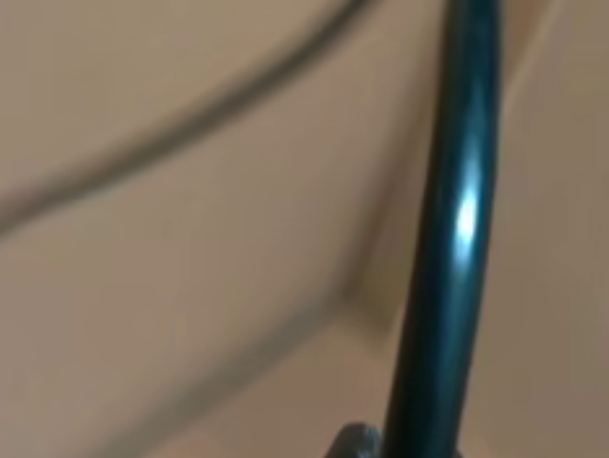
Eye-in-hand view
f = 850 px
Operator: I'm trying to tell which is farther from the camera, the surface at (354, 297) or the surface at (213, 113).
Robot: The surface at (354, 297)
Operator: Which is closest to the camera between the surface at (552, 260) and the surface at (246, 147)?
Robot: The surface at (246, 147)
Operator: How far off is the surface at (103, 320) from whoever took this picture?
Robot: 54.4 centimetres
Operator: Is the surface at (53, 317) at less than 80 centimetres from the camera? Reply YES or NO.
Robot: YES
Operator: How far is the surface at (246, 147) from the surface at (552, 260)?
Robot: 25.8 centimetres
